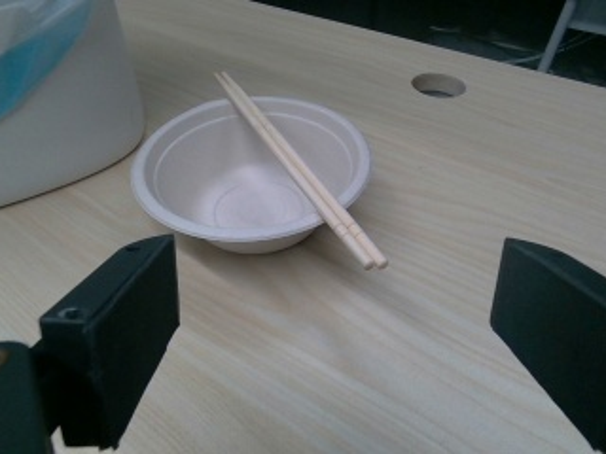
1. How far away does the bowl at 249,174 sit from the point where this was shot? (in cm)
28.6
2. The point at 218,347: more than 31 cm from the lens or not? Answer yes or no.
No.
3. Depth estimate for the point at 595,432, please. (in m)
0.072
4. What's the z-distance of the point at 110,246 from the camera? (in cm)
24.3
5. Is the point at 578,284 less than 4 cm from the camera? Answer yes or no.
No.
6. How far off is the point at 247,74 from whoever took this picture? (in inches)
15.9
